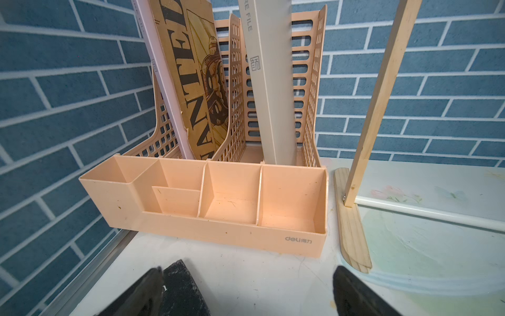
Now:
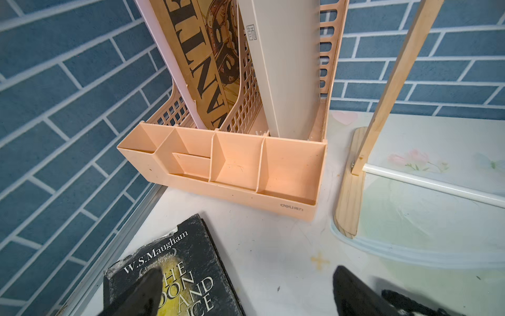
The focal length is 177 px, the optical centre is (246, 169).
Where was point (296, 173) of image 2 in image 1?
[294, 205]
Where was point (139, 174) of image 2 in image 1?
[100, 217]
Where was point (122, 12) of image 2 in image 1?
[116, 54]
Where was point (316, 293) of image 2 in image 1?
out of view
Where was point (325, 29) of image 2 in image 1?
[297, 91]
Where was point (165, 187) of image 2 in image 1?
[133, 234]
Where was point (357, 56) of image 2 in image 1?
[323, 113]
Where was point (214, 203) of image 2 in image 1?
[200, 249]
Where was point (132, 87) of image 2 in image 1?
[111, 120]
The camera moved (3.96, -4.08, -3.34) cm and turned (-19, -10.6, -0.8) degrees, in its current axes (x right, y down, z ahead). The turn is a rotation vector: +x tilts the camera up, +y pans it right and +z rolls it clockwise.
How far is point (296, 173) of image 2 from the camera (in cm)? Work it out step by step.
In image 1: (294, 205)
Lens distortion: small
With the camera's turn undone = (294, 205) rotated by (19, 10.6, 0.8) degrees = (331, 147)
Shift in x = 331 - 296 = 35 px
Pixels from centre = 331 - 246 = 85 px
Depth = (focal length * move right - pixels from centre * move ahead) / shift = (177 * 3.96 - 85 * (-3.34)) / 35 = (700.92 - (-283.9)) / 35 = 984.82 / 35 = 28.1 cm
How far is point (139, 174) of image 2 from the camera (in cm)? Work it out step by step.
In image 1: (100, 217)
Lens distortion: small
With the camera's turn undone = (100, 217) rotated by (19, 10.6, 0.8) degrees = (151, 153)
Shift in y = 153 - 174 = -21 px
Pixels from centre = 153 - 169 = -16 px
Depth = (focal length * move down - pixels from centre * move ahead) / shift = (177 * (-4.08) - (-16) * (-3.34)) / (-21) = (-722.16 - 53.44) / (-21) = -775.6 / (-21) = 36.9 cm
